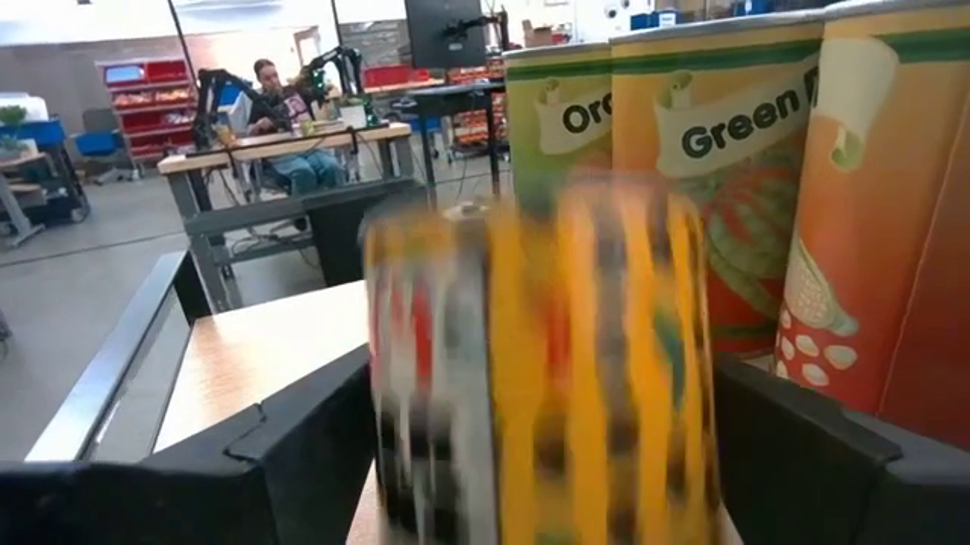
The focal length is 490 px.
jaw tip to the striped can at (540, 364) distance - 1.8in.
